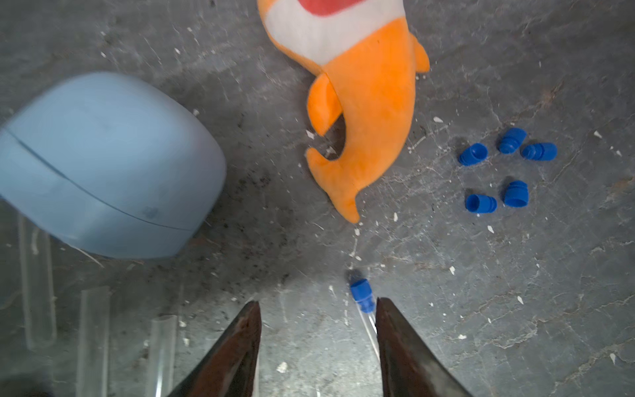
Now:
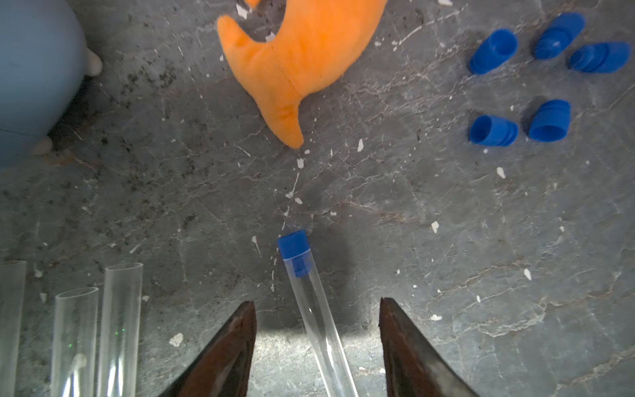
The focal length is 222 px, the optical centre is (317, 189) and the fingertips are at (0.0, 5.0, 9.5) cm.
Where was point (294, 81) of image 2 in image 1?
[356, 184]
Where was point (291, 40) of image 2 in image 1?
[353, 162]
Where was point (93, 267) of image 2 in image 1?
[221, 317]
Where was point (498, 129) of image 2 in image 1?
[484, 202]
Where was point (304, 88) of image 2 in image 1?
[361, 186]
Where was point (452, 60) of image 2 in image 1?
[447, 156]
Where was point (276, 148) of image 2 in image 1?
[340, 223]
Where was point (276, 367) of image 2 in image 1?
[355, 383]
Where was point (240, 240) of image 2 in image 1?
[322, 289]
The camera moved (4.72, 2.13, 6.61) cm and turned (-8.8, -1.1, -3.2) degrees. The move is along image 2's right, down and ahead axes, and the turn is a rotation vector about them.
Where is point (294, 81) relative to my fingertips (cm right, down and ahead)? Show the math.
Match in image 1: (356, 184)
Lens distortion: small, but non-square pixels can throw off triangulation
Depth by eye ≈ 11.2 cm
Right of the camera ≈ -1.1 cm
Down from the camera ≈ -5.1 cm
Offset = (right, down, depth) - fingertips = (-1.1, -5.1, 11.2) - (0.0, 5.0, 9.5) = (-1.1, -10.1, 1.7) cm
Is that point where the fingertips would close? no
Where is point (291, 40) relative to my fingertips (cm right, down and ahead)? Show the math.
Match in image 1: (353, 162)
Lens distortion: small, but non-square pixels can throw off triangulation
Depth by eye ≈ 10.6 cm
Right of the camera ≈ -1.2 cm
Down from the camera ≈ -6.6 cm
Offset = (right, down, depth) - fingertips = (-1.2, -6.6, 10.6) - (0.0, 5.0, 9.5) = (-1.2, -11.6, 1.1) cm
Is that point where the fingertips would close? no
